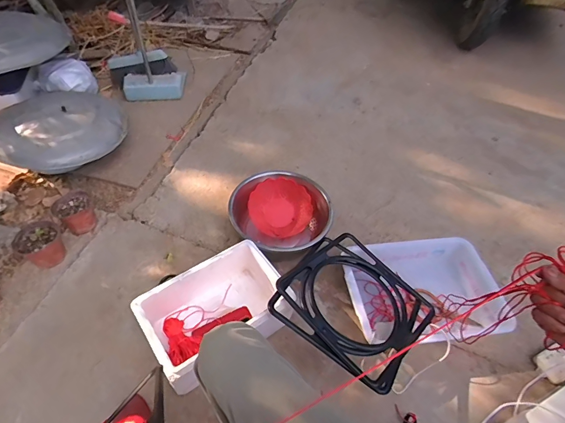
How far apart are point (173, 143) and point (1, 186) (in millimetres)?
618

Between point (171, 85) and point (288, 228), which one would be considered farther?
point (171, 85)

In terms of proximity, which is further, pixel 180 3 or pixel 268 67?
pixel 180 3

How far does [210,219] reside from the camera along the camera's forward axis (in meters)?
1.21

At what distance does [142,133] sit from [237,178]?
18.72 inches

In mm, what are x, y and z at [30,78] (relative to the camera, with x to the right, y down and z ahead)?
(-1048, -551, 1469)

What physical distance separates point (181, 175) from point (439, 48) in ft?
5.33

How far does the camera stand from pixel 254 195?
1.23 metres

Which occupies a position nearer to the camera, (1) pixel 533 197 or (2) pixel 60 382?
(2) pixel 60 382

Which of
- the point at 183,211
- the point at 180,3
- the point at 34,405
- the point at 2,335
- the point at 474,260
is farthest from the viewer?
the point at 180,3

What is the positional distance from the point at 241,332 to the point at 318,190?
2.416ft

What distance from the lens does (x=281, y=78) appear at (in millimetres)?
1957

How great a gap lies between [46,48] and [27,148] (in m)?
0.44

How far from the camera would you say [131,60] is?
5.154 ft

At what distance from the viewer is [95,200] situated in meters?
1.28

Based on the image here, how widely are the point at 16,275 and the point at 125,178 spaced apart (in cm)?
46.8

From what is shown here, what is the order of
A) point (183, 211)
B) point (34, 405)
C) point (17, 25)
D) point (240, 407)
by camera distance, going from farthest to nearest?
1. point (17, 25)
2. point (183, 211)
3. point (34, 405)
4. point (240, 407)

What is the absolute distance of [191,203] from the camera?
125.6 cm

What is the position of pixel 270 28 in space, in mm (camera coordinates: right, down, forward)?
(-78, -1179, 2276)

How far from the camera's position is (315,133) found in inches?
60.38

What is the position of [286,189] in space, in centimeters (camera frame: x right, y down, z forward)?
(1.3, -7.5, 121.5)

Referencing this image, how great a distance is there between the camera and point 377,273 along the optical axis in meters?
1.01

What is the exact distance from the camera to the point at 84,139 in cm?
123.6
